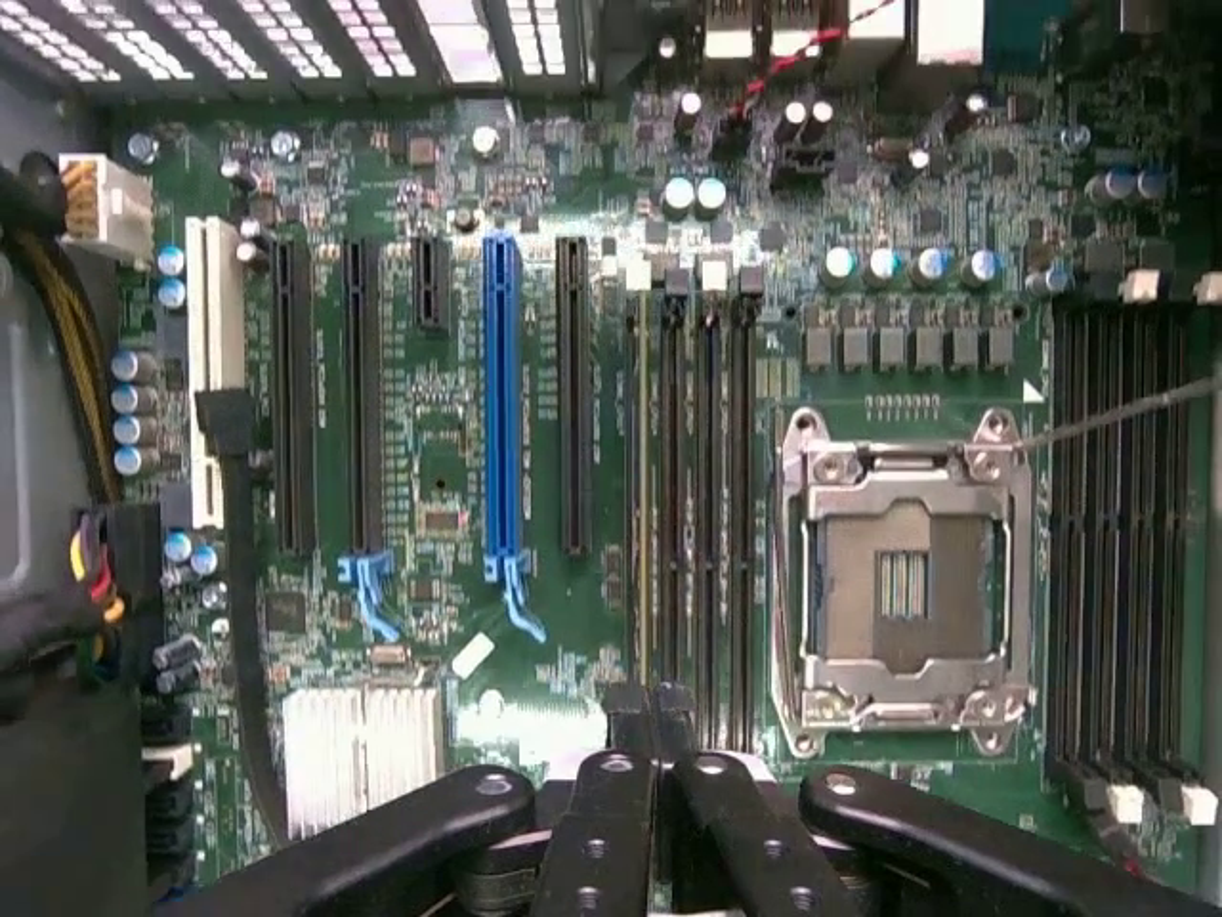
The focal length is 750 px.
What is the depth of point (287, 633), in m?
0.224
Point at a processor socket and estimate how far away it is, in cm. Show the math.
Position in the image: (902, 545)
Edges: (903, 444), (903, 728)
Span in the image = 728 - 444 = 284 px
Actual span ≈ 8.2 cm
Depth = focal length * actual span / span in the image = 750 * 8.2 / 284 = 21.7 cm
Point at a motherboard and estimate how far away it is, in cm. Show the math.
Position in the image: (655, 383)
Edges: (128, 489), (1202, 450)
Span in the image = sqrt((1202 - 128)^2 + (489 - 450)^2) = 1075 px
Actual span ≈ 31.8 cm
Depth = focal length * actual span / span in the image = 750 * 31.8 / 1075 = 22.2 cm
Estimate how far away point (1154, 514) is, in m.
0.218
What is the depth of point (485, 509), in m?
0.217
